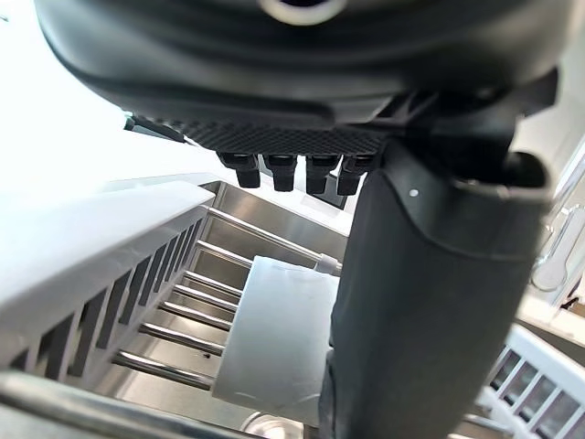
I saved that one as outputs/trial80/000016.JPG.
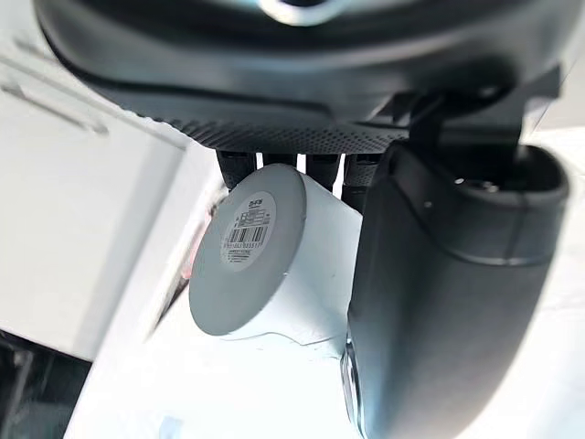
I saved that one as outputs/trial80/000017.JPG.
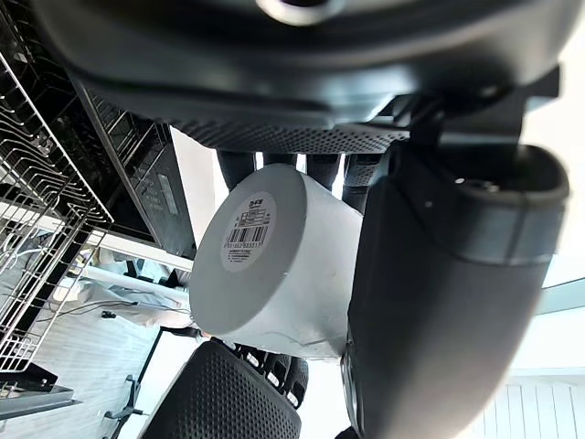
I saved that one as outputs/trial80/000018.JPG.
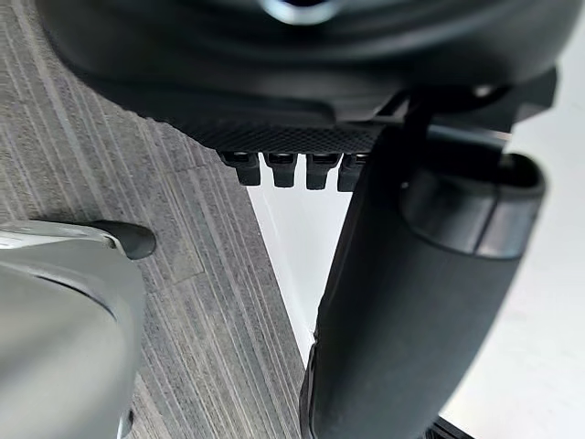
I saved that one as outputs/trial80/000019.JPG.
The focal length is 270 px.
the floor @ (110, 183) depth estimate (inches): 18.8
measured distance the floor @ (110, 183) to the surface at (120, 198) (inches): 1.1
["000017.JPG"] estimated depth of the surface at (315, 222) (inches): 3.4
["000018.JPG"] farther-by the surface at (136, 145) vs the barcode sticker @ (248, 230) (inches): 10.1
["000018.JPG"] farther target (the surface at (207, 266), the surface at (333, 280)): surface at (207, 266)
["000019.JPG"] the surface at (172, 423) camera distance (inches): 22.2
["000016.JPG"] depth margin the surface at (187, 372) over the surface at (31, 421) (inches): 3.2
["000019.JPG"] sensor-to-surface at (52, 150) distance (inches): 17.2
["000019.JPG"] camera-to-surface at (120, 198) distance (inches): 19.2
